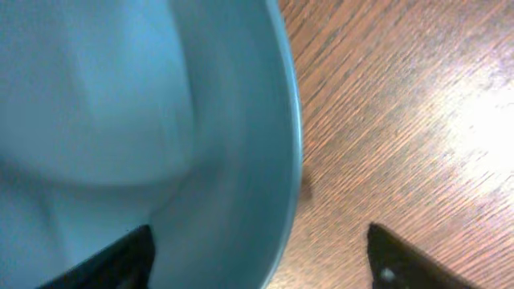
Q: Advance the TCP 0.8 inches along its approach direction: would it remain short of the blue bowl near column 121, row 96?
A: yes
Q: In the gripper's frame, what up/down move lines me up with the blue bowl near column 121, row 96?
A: up: 1.7 inches
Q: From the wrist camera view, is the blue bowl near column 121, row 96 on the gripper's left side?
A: yes
